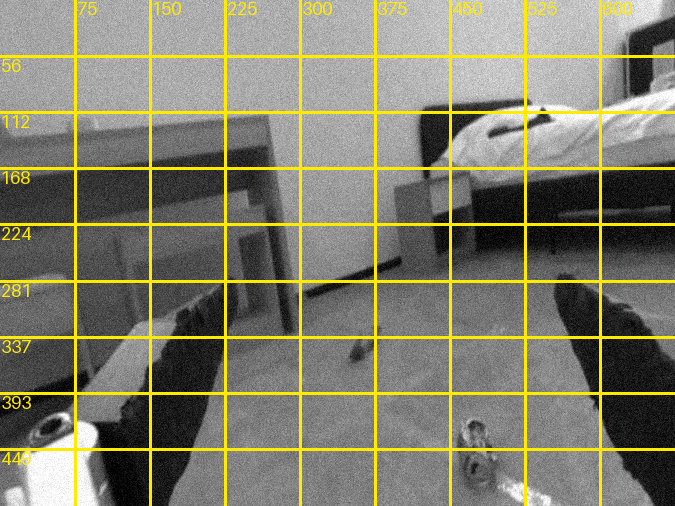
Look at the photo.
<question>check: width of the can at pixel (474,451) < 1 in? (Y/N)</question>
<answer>N.</answer>
